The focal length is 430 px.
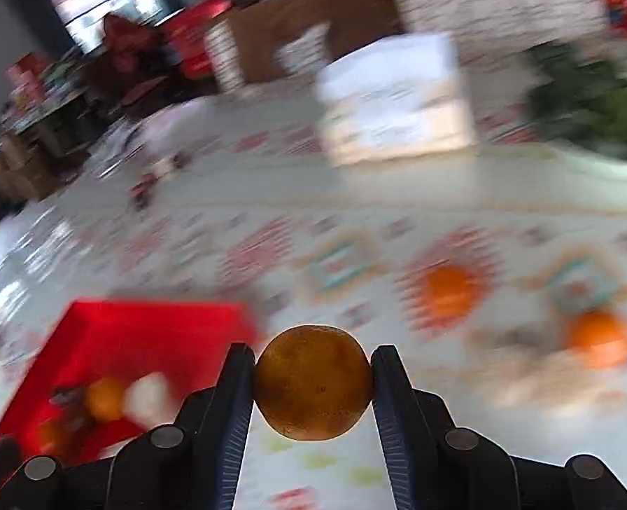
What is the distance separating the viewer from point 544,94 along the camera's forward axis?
34.4cm

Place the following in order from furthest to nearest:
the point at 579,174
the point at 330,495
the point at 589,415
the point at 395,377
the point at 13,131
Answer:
1. the point at 13,131
2. the point at 579,174
3. the point at 330,495
4. the point at 589,415
5. the point at 395,377

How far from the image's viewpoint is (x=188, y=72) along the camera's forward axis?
2.722 metres

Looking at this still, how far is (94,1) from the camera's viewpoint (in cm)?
493.3

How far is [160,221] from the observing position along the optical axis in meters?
0.528

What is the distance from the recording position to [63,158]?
153.47 inches

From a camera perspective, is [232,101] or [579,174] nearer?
[579,174]

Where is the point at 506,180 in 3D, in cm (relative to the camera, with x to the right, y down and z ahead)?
(16.2, -6.2, 33.2)

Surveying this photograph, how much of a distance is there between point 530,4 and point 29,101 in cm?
458.0

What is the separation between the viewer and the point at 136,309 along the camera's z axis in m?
0.361

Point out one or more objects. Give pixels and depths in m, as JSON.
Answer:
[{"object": "patterned table", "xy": [525, 433], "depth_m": 0.191}]

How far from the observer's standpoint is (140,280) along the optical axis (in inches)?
17.53

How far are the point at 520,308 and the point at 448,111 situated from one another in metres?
0.196

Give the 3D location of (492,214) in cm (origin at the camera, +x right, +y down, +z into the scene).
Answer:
(13.9, -3.1, 31.2)

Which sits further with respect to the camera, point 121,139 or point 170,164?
point 121,139

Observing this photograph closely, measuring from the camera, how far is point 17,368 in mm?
423

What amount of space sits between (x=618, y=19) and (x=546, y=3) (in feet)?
4.817

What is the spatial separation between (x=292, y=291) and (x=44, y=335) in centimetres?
34.0
